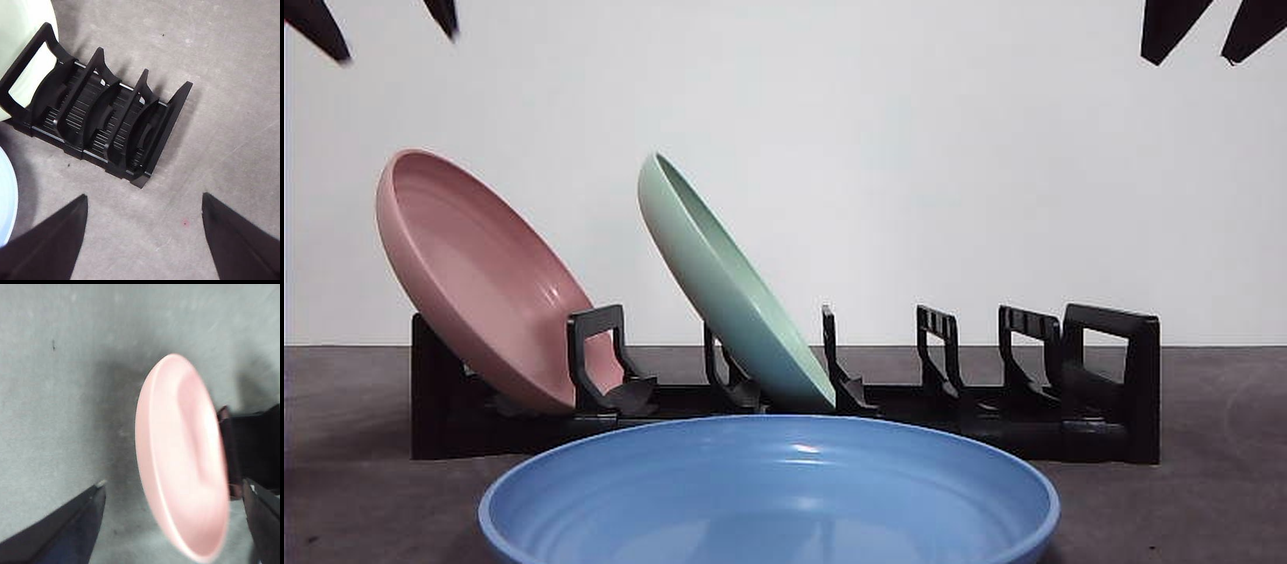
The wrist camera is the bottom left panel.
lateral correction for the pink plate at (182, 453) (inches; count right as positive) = 0.3
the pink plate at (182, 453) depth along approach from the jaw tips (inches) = 6.4
